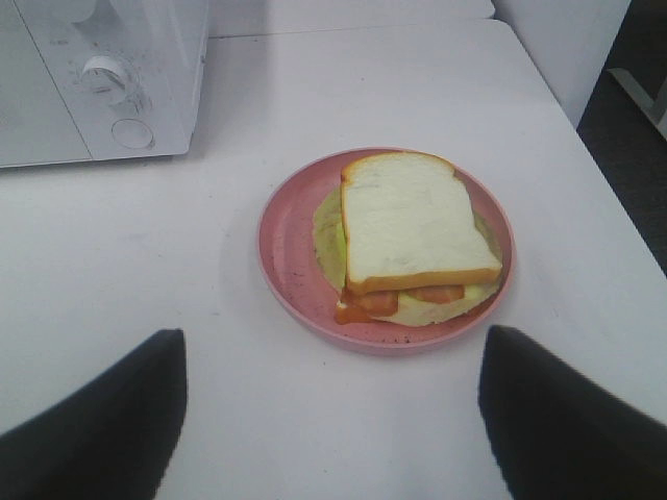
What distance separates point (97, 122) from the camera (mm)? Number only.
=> 475
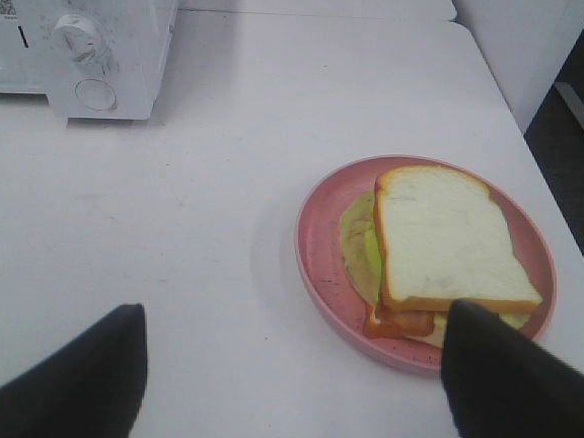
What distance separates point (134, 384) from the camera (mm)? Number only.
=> 111
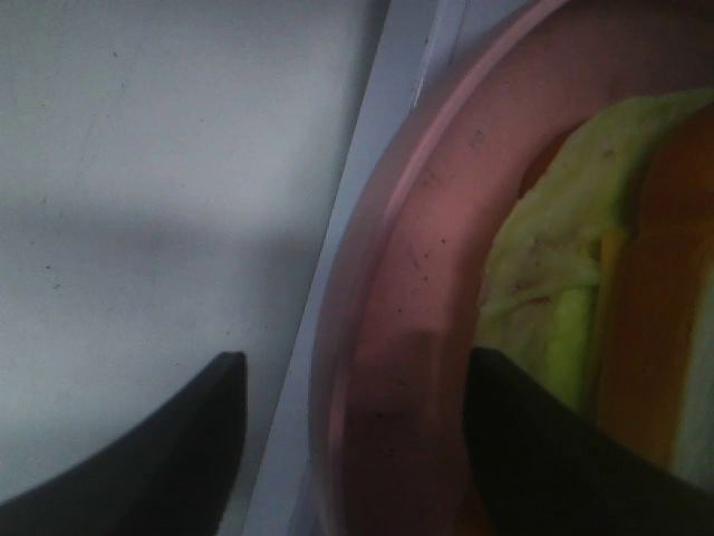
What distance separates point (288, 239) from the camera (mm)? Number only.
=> 193
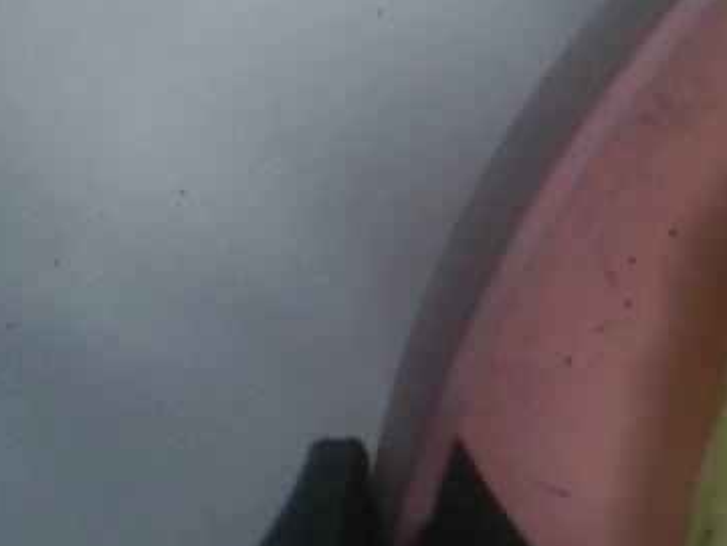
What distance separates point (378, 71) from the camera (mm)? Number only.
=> 201
